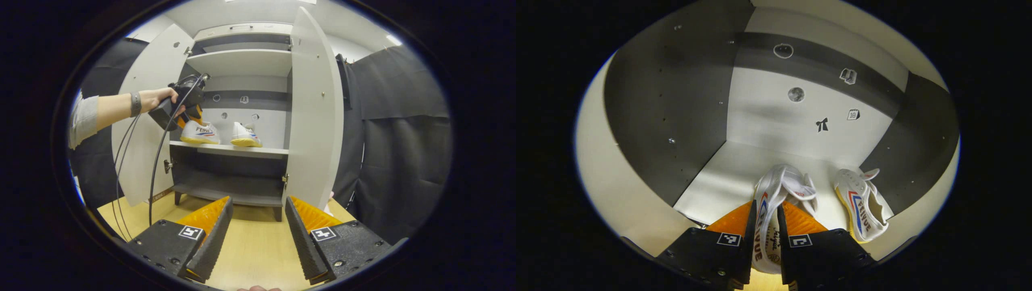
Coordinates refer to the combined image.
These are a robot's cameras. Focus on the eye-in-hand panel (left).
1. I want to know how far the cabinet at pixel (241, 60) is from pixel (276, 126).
Approx. 42.7 cm
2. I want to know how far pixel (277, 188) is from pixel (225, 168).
Approx. 30.9 cm
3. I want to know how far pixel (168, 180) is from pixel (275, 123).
Approx. 60.3 cm
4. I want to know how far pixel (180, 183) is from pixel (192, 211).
Approx. 15.0 cm
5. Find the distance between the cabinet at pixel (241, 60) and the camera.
Approx. 46.7 cm
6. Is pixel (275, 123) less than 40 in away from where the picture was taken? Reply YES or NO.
YES
